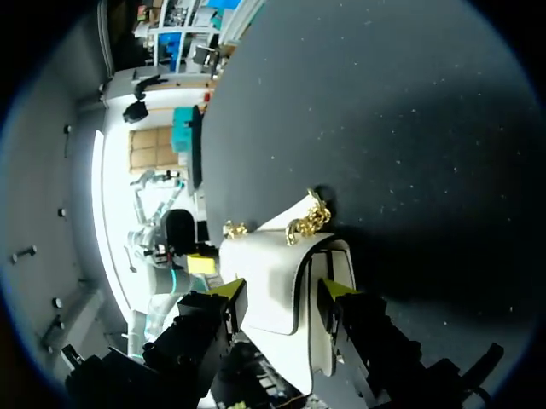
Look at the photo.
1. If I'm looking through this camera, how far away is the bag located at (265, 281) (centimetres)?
about 12.2 centimeters
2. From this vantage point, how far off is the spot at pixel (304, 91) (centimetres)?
about 13.2 centimeters
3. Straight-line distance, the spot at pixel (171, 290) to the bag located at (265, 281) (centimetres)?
about 40.1 centimeters
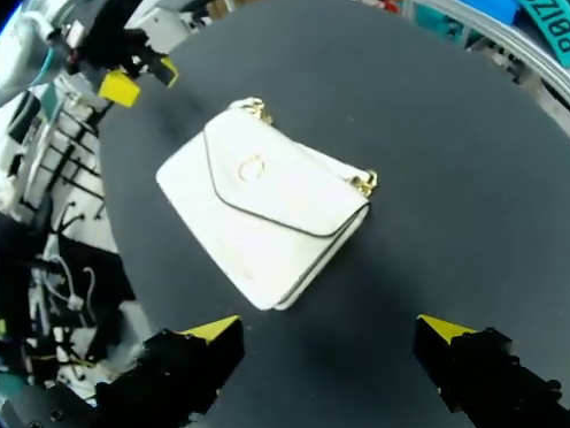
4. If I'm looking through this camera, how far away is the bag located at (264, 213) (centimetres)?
about 20.3 centimeters
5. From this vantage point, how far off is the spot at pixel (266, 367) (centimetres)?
about 21.2 centimeters
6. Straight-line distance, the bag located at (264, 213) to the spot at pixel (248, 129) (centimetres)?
about 9.9 centimeters
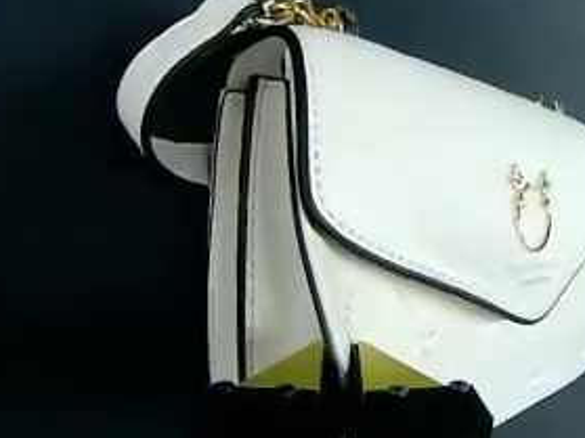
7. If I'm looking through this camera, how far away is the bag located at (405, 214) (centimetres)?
about 11.9 centimeters
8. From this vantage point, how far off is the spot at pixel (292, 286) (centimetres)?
about 11.9 centimeters
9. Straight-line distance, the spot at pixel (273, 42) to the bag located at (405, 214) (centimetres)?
about 6.0 centimeters
